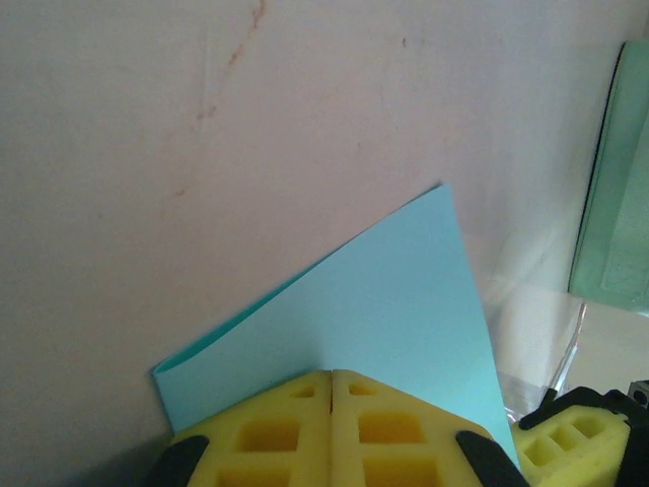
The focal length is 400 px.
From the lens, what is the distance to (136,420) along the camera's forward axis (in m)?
0.060

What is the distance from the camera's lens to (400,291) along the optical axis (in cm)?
11.6

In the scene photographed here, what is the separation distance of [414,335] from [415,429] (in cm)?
6.1

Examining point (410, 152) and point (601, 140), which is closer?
point (410, 152)

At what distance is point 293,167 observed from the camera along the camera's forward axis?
0.074 m

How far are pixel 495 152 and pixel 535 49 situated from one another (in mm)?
52

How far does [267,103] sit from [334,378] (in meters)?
0.056

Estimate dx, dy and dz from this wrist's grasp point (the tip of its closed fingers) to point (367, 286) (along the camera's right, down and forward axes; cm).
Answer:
(0.9, -2.4, 1.0)

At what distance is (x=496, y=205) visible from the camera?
16.9cm

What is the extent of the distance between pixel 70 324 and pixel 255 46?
0.156 feet

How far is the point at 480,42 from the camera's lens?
0.123 meters

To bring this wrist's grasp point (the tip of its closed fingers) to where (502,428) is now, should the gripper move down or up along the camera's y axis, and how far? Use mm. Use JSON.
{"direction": "down", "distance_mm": 45}

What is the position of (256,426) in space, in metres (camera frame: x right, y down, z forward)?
(-0.012, 0.033, 0.071)

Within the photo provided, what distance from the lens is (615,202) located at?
1.170 feet

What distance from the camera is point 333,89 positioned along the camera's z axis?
0.077m

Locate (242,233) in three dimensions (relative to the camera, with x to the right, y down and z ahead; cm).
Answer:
(-1.4, -0.2, 6.8)

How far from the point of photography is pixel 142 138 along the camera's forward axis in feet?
0.170

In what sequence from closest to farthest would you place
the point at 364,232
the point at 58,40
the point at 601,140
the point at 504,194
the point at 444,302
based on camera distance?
the point at 58,40, the point at 364,232, the point at 444,302, the point at 504,194, the point at 601,140

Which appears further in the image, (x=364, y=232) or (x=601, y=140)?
(x=601, y=140)

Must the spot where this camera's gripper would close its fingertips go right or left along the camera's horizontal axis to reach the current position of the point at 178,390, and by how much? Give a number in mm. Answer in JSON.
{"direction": "left", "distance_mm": 25}

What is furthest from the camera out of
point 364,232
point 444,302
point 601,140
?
point 601,140

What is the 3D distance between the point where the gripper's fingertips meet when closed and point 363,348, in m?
0.018

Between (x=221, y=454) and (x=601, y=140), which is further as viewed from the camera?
(x=601, y=140)

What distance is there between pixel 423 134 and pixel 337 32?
4.3cm

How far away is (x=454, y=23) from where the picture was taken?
0.108m

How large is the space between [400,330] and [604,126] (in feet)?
1.152

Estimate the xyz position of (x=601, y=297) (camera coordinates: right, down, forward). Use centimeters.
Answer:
(27.3, 5.4, 39.0)
